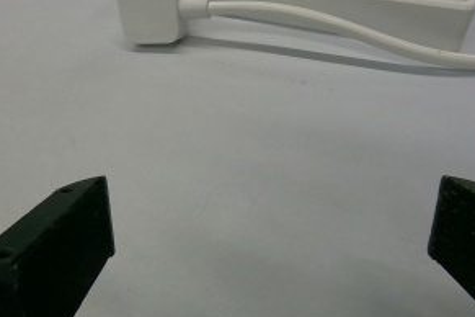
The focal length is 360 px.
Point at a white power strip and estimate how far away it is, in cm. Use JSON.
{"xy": [402, 10], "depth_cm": 17.9}
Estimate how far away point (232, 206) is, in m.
0.140
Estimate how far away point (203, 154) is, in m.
0.158
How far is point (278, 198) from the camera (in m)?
0.141
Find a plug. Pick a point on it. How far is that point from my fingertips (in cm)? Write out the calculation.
Where the fingertips would meet: at (265, 187), depth ≈ 11.2 cm
Plug: at (155, 8), depth ≈ 19.7 cm
Forward = object depth - fingertip depth = 19.7 - 11.2 = 8.5 cm
Right of the fingertips ≈ -5.4 cm
Down from the fingertips ≈ -9.4 cm
Total distance = sqrt(forward^2 + right^2 + down^2) = sqrt(8.5^2 + (-5.4)^2 + (-9.4)^2) = 13.8 cm
